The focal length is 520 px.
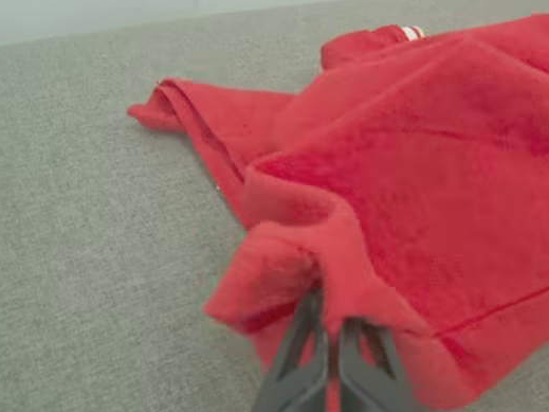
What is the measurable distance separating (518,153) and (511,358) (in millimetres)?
68

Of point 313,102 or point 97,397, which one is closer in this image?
point 97,397

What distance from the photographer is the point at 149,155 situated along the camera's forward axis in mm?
238

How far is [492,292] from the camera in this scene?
157mm

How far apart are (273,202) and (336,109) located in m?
0.044

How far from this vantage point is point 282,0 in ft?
1.744

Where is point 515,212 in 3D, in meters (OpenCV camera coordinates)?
(0.078, 0.002, 0.162)

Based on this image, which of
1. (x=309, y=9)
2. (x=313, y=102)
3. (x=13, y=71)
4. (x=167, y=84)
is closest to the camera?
(x=313, y=102)

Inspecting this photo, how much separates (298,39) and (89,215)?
0.580ft

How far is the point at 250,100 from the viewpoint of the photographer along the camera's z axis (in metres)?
0.247

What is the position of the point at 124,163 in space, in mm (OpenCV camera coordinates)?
(-65, -18, 234)

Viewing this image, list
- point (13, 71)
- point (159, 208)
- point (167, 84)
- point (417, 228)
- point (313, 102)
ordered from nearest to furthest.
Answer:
point (417, 228)
point (313, 102)
point (159, 208)
point (167, 84)
point (13, 71)

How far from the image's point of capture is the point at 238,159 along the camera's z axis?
0.222 m

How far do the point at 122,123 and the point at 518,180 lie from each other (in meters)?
0.178

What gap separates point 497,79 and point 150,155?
0.487ft

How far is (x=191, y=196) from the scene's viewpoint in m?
0.223

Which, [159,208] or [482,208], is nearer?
[482,208]

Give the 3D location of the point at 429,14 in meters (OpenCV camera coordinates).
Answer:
(0.111, -0.136, 0.368)

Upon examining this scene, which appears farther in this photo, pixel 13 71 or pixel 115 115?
pixel 13 71

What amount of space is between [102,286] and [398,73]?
0.418ft

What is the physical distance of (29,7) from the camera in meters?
0.442

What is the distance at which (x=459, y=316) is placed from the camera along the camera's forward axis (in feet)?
0.504

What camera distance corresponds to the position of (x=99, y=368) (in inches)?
6.73
